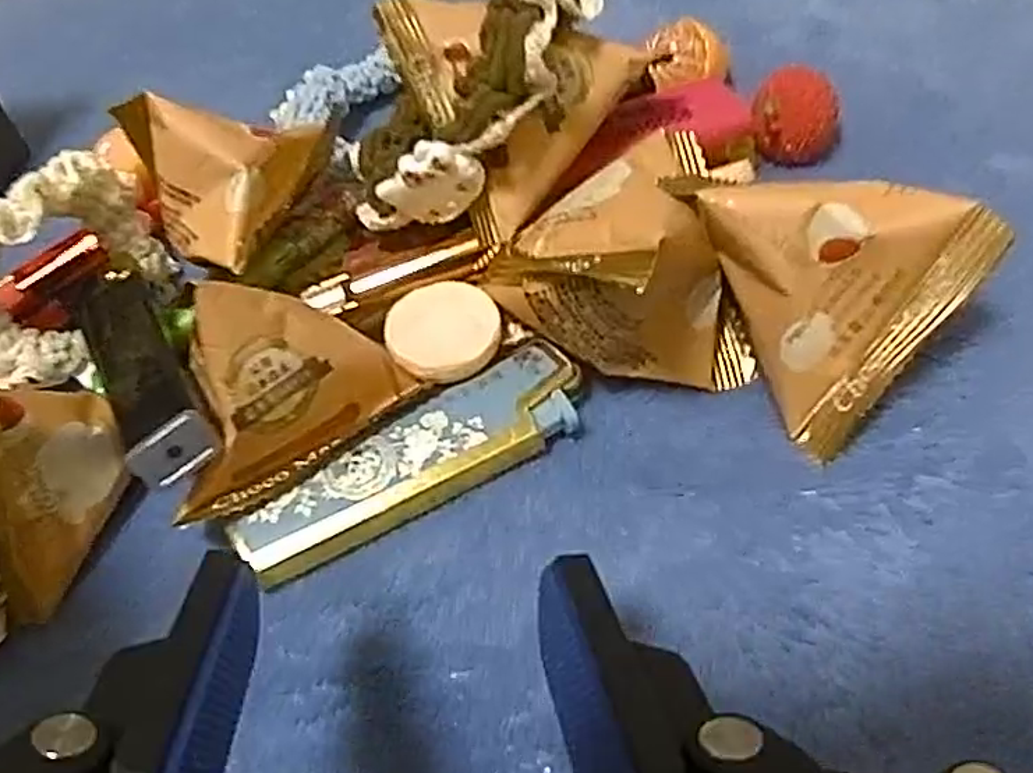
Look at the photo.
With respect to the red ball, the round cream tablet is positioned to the left in the frame.
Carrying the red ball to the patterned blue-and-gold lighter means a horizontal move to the left in the frame.
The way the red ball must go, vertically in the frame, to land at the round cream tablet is down.
